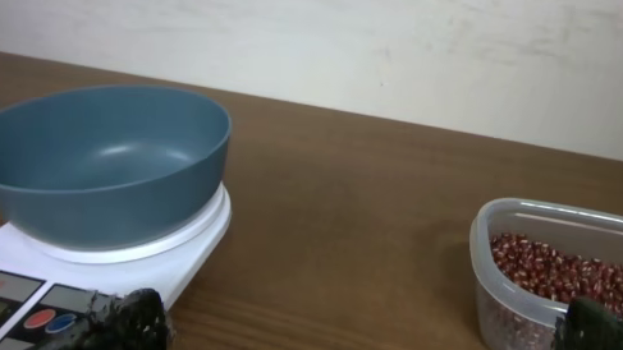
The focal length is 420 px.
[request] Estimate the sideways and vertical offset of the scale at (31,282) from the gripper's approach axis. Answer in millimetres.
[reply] left 223 mm / down 114 mm
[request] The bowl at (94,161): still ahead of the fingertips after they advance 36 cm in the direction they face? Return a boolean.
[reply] false
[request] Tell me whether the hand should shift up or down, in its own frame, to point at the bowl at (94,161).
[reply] down
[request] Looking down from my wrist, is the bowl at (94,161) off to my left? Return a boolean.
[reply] true
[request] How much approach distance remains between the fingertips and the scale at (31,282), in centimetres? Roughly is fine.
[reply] 14 cm
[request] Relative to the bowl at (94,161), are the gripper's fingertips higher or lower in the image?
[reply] lower
